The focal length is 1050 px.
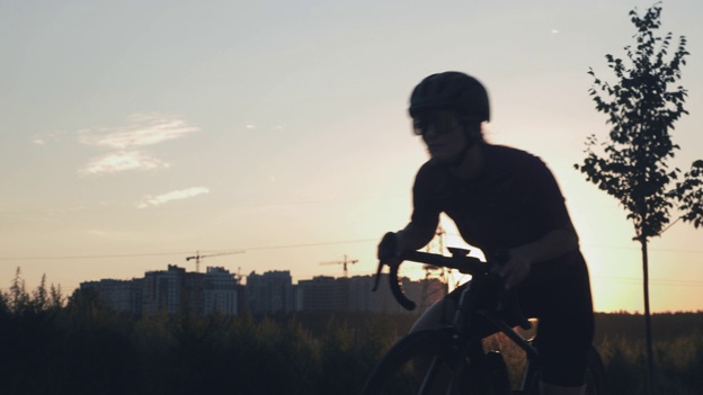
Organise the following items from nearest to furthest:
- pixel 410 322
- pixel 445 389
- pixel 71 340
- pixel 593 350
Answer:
pixel 445 389
pixel 593 350
pixel 71 340
pixel 410 322

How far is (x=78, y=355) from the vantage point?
45.7 feet

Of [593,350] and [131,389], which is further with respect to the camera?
[131,389]

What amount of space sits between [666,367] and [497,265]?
19.4m

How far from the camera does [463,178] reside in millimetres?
4645

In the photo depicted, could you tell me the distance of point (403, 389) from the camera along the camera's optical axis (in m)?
4.70

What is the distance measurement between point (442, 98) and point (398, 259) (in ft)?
2.35

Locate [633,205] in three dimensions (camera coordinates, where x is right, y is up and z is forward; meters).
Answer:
(4.96, -0.14, 18.44)

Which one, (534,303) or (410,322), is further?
(410,322)

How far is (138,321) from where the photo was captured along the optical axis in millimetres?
15755

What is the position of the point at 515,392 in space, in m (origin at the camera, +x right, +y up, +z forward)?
(0.76, -0.91, 4.88)

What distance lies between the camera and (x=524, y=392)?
193 inches

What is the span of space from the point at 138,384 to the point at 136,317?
232cm

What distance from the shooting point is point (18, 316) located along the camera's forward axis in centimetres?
1376

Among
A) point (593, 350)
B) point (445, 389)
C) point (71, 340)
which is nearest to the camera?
point (445, 389)

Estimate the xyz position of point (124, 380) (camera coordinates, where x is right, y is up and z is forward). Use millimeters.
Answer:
(-3065, -2480, 14168)

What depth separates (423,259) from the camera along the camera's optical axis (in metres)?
4.21

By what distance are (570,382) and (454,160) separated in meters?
1.21

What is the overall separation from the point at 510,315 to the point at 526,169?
25.8 inches

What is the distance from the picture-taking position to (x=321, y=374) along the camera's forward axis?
51.0 feet

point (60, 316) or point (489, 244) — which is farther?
point (60, 316)

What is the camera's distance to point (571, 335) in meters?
4.85

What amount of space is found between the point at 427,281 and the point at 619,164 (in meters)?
34.0
